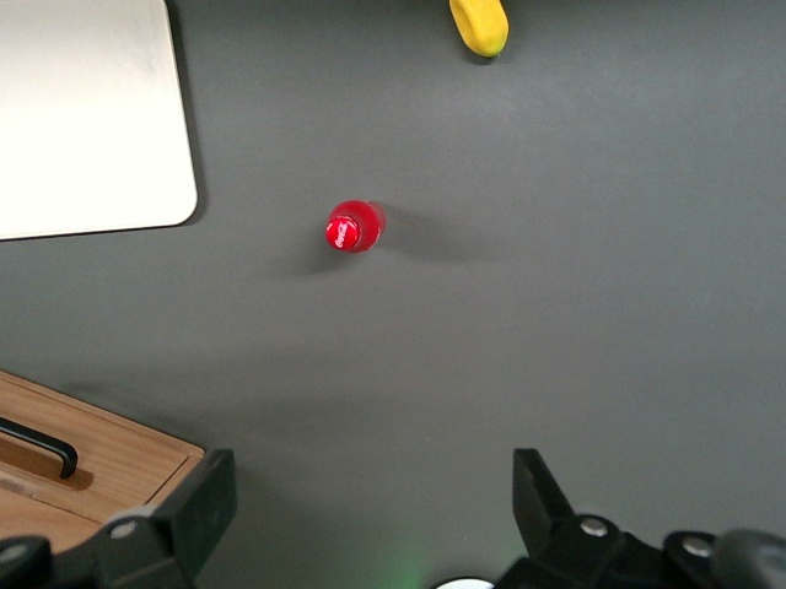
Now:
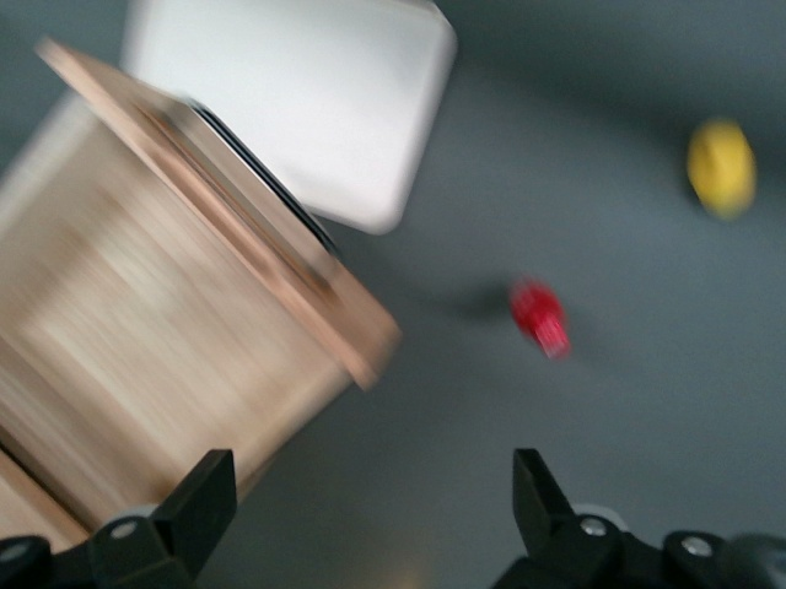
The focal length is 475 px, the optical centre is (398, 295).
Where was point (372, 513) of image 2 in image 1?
[329, 514]
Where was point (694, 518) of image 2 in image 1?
[634, 381]
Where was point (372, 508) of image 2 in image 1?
[326, 509]
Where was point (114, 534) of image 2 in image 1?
on the gripper
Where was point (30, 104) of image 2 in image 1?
out of view
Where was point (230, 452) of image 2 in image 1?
on the gripper
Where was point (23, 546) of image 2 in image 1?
on the gripper
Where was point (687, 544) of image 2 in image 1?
on the gripper
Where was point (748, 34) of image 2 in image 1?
out of view
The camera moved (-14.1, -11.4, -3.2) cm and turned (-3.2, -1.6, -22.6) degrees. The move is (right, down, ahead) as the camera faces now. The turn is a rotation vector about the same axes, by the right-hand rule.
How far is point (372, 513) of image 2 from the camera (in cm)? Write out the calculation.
Same point in image 1: (329, 514)
Lens distortion: small
With the camera's turn undone = (329, 514) rotated by (3.2, 1.6, 22.6) degrees = (272, 443)
Disparity in x = 272 - 372 = -100 px
Pixels from centre = 272 - 398 = -126 px
Depth = (focal length * move right - pixels from centre * move ahead) / disparity = (475 * (-14.1) - (-126) * (-3.2)) / (-100) = (-6697.5 - 403.2) / (-100) = -7100.7 / (-100) = 71.0 cm
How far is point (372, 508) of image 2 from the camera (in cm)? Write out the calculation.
Same point in image 1: (326, 509)
Lens distortion: small
With the camera's turn undone = (326, 509) rotated by (3.2, 1.6, 22.6) degrees = (271, 437)
Disparity in x = 271 - 372 = -101 px
Pixels from centre = 271 - 398 = -127 px
Depth = (focal length * move right - pixels from centre * move ahead) / disparity = (475 * (-14.1) - (-127) * (-3.2)) / (-101) = (-6697.5 - 406.4) / (-101) = -7103.9 / (-101) = 70.3 cm
